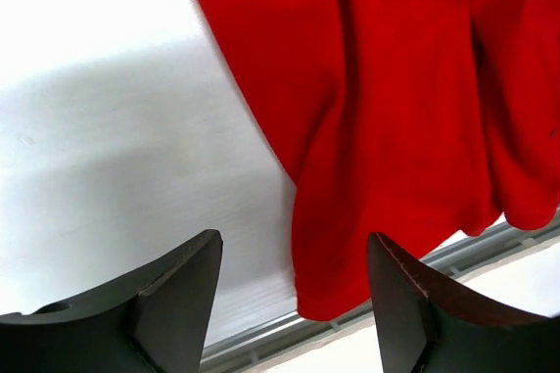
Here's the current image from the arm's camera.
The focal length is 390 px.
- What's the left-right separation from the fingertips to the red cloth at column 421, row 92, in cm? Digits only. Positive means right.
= 5.6
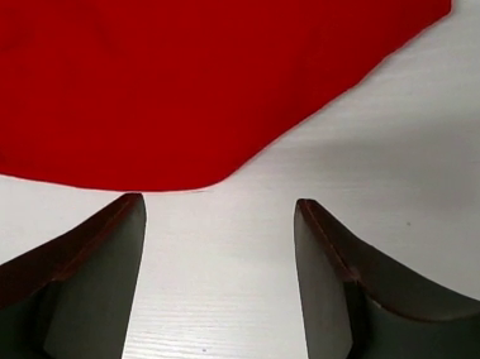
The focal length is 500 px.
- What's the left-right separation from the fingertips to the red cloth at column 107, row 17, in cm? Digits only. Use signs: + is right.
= -5.5
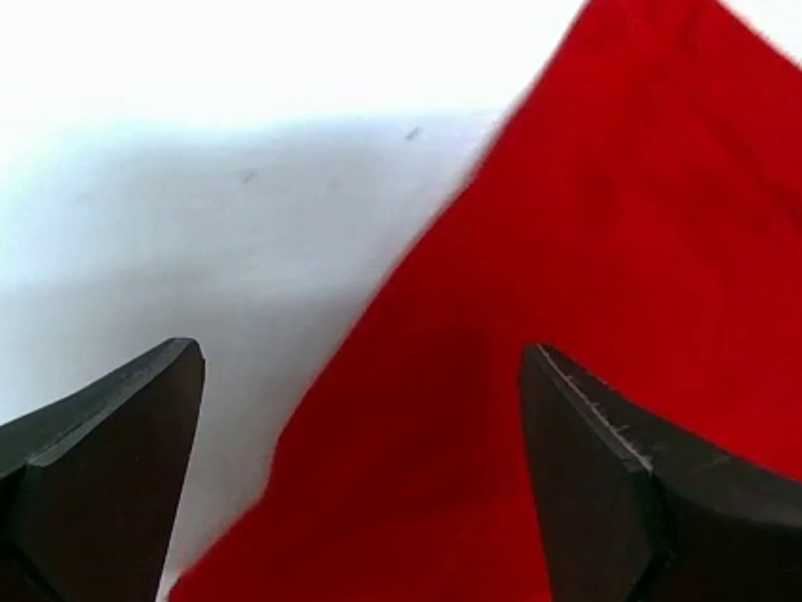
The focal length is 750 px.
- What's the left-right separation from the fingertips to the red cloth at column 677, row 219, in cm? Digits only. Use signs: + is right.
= 7.3
